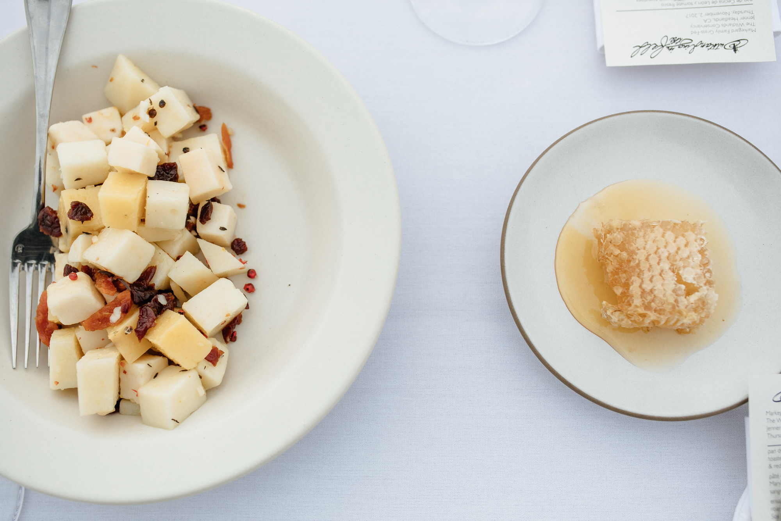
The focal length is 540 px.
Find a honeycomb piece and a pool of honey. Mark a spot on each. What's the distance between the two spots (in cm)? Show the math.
Honeycomb piece: pixel (656, 273), depth: about 28.0 cm
Pool of honey: pixel (596, 289), depth: about 30.5 cm
Difference across the image: about 2.4 cm
Depth difference = 30.5 - 28.0 = 2.5 cm
Straight-line distance = sqrt(difference across the image^2 + depth difference^2) = sqrt(2.4^2 + 2.5^2) = 3.5 cm
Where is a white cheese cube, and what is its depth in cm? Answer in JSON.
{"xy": [120, 253], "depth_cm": 26.4}
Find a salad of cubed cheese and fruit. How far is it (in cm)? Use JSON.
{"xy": [141, 254], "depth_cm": 27.5}
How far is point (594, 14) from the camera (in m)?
0.33
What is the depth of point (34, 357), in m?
0.29
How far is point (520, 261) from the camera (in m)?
0.29
